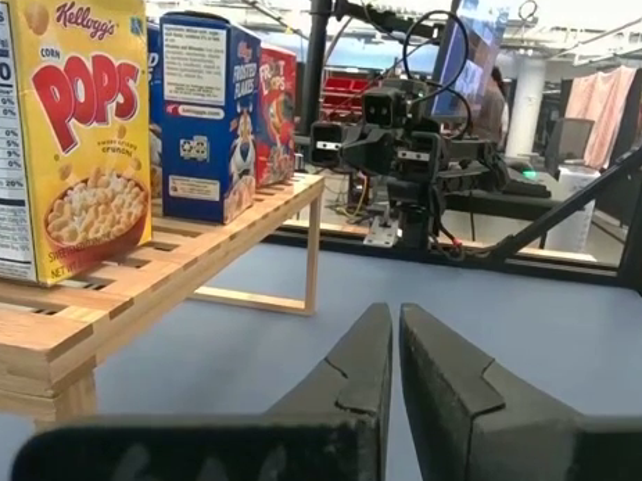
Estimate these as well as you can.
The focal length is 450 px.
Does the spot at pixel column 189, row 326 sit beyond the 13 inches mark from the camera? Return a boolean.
True
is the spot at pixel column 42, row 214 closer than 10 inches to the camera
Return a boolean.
True
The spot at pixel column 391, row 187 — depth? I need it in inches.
28.9 inches
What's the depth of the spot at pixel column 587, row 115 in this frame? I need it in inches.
182.3 inches
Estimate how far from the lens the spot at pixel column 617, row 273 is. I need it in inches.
27.1 inches
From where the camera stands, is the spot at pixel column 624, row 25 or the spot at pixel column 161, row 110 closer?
The spot at pixel column 161, row 110
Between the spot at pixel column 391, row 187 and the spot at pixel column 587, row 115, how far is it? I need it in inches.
194.3 inches
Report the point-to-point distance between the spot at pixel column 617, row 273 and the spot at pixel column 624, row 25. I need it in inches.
176.0 inches
